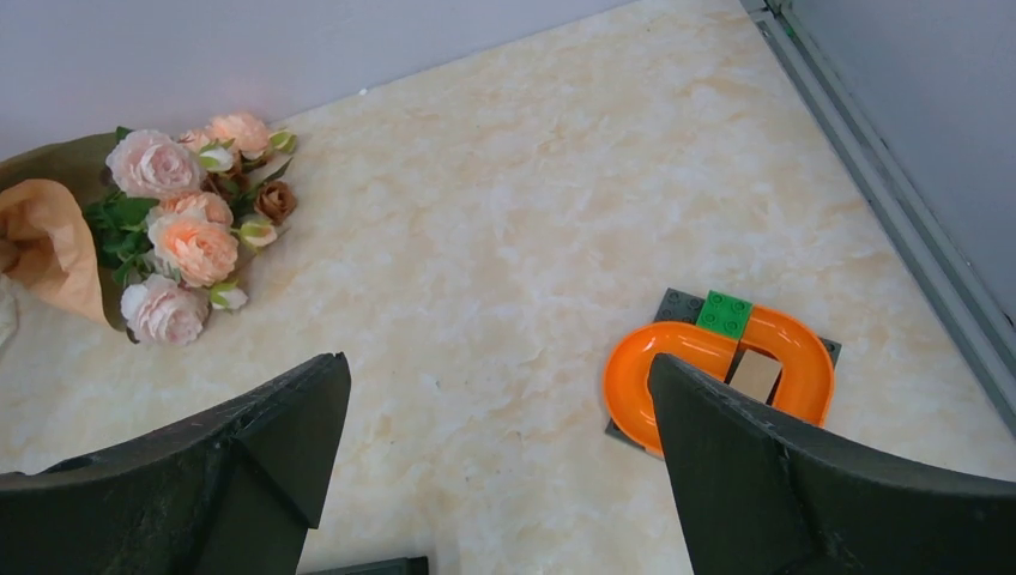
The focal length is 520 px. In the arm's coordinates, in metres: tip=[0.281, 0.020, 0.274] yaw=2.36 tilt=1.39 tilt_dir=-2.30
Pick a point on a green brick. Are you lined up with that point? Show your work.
Green brick: pixel (725, 314)
Going straight down, the gripper lands at: (597, 495)
Gap right in the image ≈ 0.106 m
Gap up in the image ≈ 0.115 m
Image right, in the arm's axes = (cos(yaw), sin(yaw)) = (cos(2.36), sin(2.36)) = (-0.710, 0.704)
Image up, in the arm's axes = (-sin(yaw), cos(yaw)) = (-0.704, -0.710)
Move = gap right × image right + gap up × image up = 0.106 × (-0.710, 0.704) + 0.115 × (-0.704, -0.710) = (-0.156, -0.007) m
New position = tip + move = (0.281, 0.020) + (-0.156, -0.007) = (0.125, 0.013) m
Distance to move = √((-0.156)² + (-0.007)²) = 0.156 m
Lined up (within 0.02 m)? 0.156 ≥ 0.02, so no
